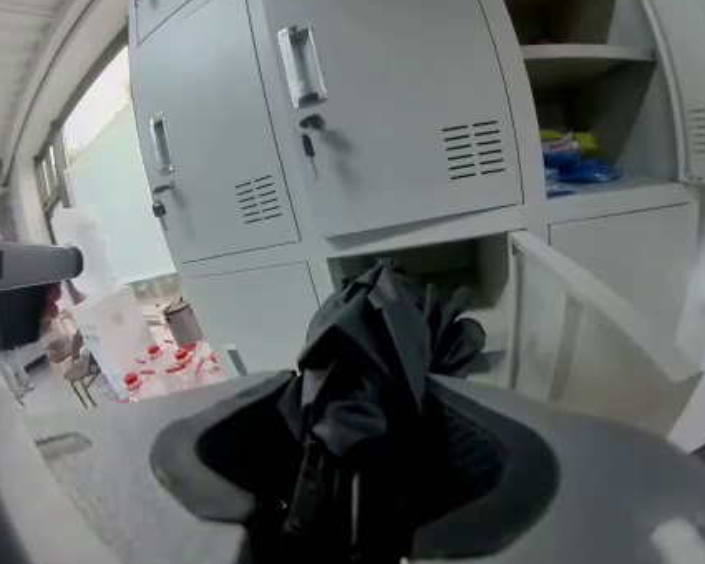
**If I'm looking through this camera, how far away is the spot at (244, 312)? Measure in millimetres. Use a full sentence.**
The depth of the spot at (244, 312) is 432 mm.

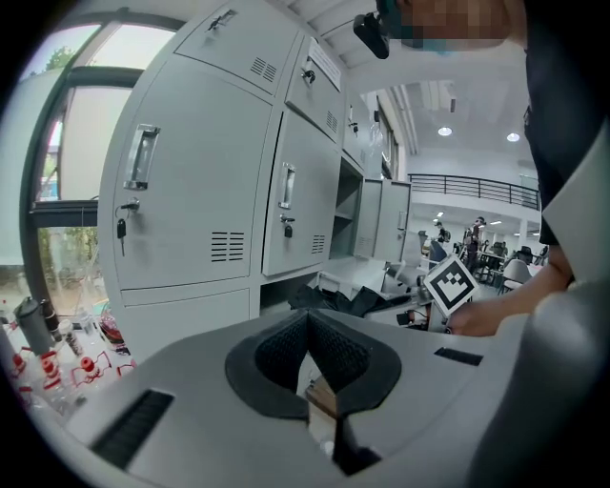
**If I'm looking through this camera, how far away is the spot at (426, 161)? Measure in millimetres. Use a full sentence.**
The depth of the spot at (426, 161) is 4508 mm.

